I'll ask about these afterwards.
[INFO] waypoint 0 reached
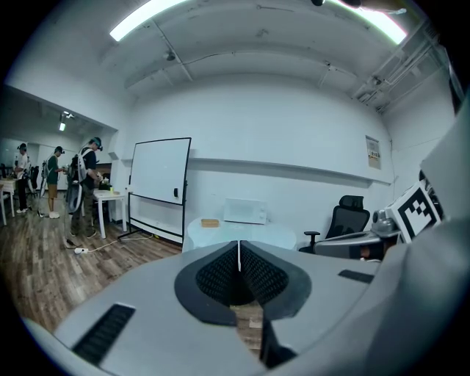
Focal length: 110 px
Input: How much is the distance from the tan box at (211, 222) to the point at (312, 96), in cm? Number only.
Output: 223
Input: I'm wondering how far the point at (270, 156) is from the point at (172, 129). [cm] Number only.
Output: 160
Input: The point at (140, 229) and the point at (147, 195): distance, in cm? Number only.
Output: 108
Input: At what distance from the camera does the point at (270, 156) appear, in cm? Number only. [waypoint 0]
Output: 132
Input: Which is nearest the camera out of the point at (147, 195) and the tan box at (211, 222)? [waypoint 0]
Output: tan box at (211, 222)
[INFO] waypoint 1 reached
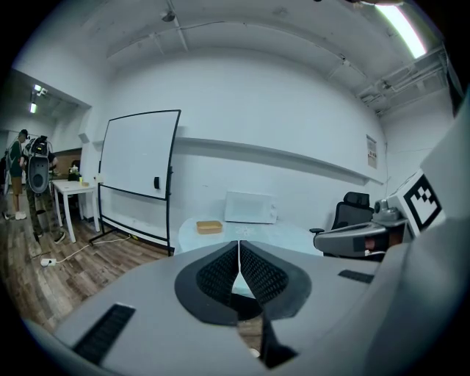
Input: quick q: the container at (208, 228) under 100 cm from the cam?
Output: Yes
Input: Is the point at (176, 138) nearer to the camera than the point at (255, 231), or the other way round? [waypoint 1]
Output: point at (255, 231)
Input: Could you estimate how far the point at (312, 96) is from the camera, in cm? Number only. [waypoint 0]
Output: 122
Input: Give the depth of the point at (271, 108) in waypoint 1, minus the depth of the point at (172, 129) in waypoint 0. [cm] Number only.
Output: -51
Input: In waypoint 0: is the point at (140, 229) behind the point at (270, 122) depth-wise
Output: Yes
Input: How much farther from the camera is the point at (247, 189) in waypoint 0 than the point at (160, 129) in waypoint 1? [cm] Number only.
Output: 61
